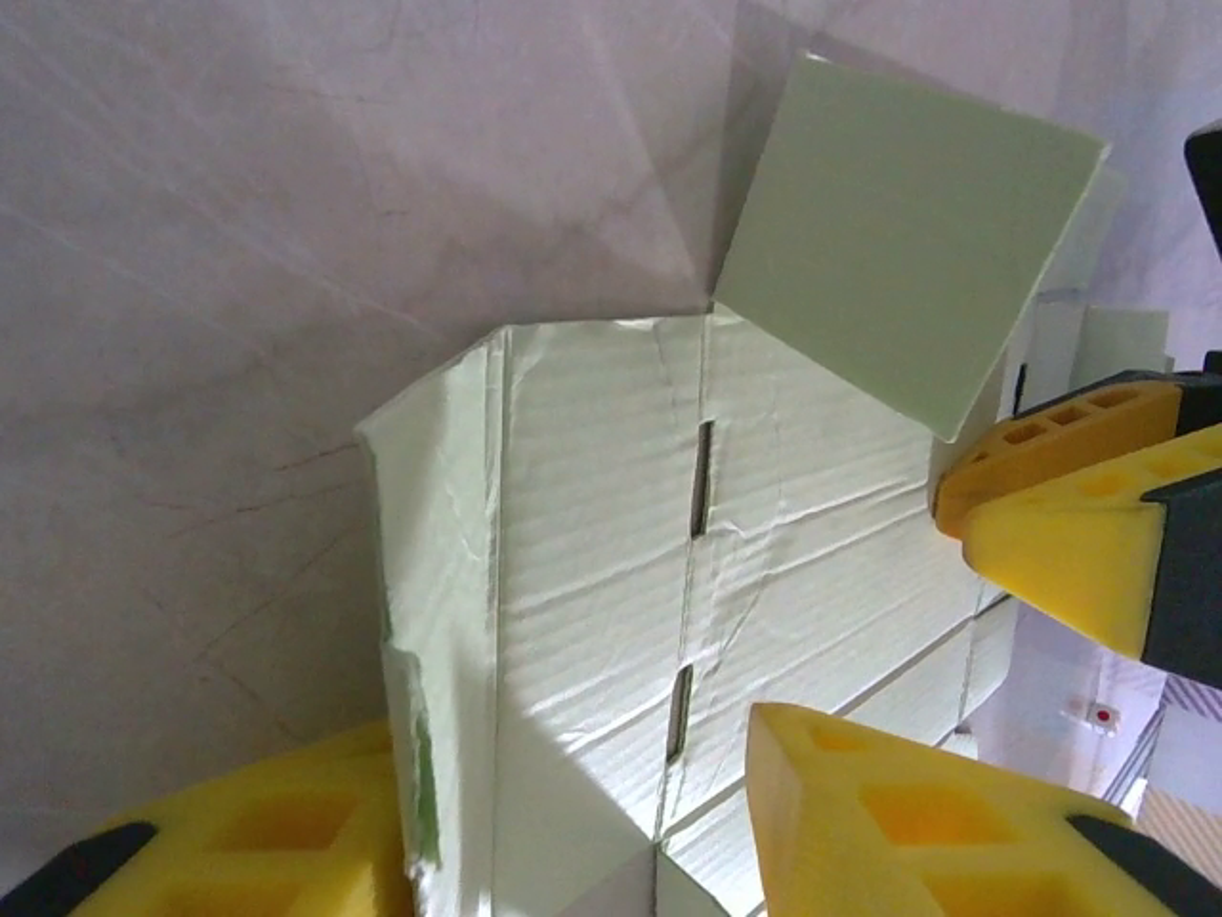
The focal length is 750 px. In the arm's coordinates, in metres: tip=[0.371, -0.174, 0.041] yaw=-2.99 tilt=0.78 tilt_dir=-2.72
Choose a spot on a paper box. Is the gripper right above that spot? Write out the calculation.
Paper box: pixel (655, 526)
Where the gripper would land: (514, 686)
Error right in the image ≈ 0.029 m
Error up in the image ≈ 0.017 m
Image right, in the arm's axes = (cos(yaw), sin(yaw)) = (cos(-2.99), sin(-2.99)) = (-0.989, -0.151)
Image up, in the arm's axes = (-sin(yaw), cos(yaw)) = (0.151, -0.989)
Move = error right · image right + error up · image up = 0.029 · (-0.989, -0.151) + 0.017 · (0.151, -0.989) = (-0.026, -0.021) m
New position = tip + move = (0.371, -0.174) + (-0.026, -0.021) = (0.345, -0.195) m
Distance to move = √((-0.026)² + (-0.021)²) = 0.033 m
Lined up (within 0.02 m)? 0.033 ≥ 0.02, so no
